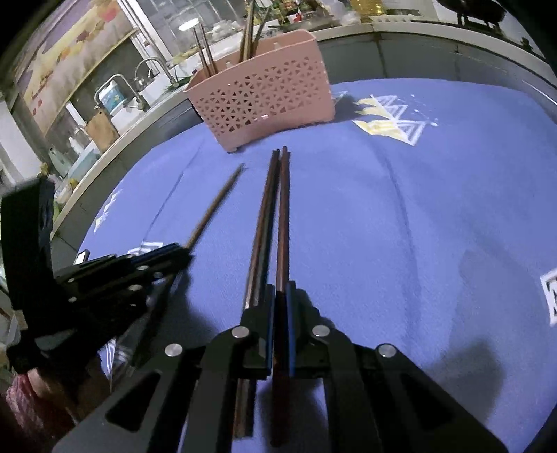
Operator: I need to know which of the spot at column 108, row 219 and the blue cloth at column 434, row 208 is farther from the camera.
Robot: The spot at column 108, row 219
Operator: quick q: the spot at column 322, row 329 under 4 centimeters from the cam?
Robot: No
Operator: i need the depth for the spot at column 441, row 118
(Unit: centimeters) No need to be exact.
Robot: About 16 centimeters
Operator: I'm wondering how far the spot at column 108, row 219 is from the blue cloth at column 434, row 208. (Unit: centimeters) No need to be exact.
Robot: About 55 centimeters
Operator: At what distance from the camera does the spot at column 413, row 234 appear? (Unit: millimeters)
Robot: About 115 millimeters
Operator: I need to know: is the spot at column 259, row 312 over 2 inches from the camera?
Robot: Yes
